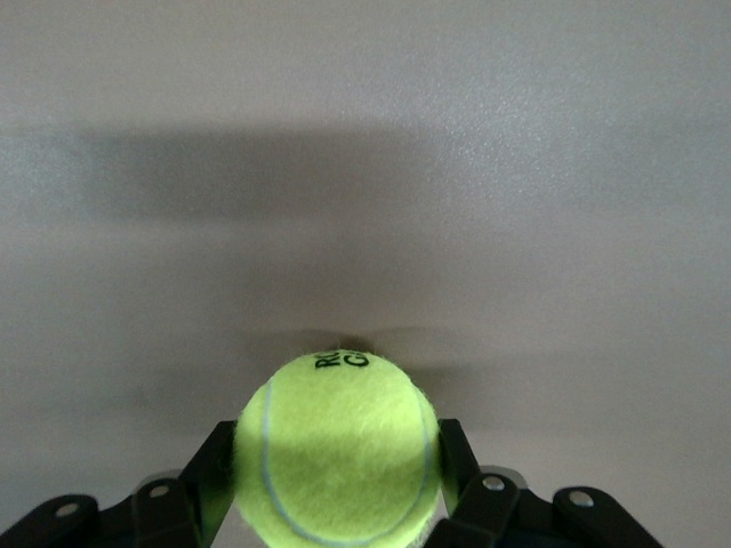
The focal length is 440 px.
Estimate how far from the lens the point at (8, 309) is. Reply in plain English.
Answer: In camera coordinates, the point at (8, 309) has a depth of 16.6cm.
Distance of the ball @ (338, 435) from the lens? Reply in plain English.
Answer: Measured from the camera, the ball @ (338, 435) is 12.4cm away.
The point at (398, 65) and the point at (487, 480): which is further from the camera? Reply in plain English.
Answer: Comparing how far the point at (398, 65) and the point at (487, 480) are from the camera, the farther is the point at (398, 65).
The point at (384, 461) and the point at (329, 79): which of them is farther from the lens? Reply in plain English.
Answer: Looking at the point at (384, 461) and the point at (329, 79), the one further back is the point at (329, 79).
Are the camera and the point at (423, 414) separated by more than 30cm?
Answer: no
